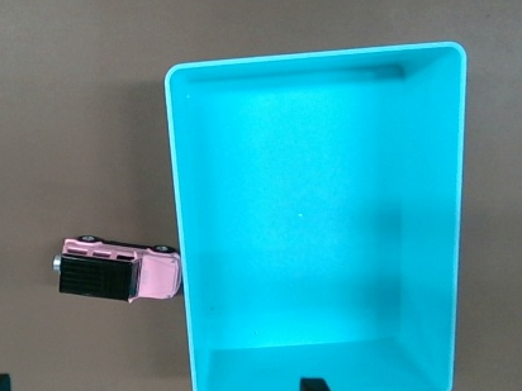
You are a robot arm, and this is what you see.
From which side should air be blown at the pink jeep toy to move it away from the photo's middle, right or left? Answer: right
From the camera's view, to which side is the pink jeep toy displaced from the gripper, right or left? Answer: left
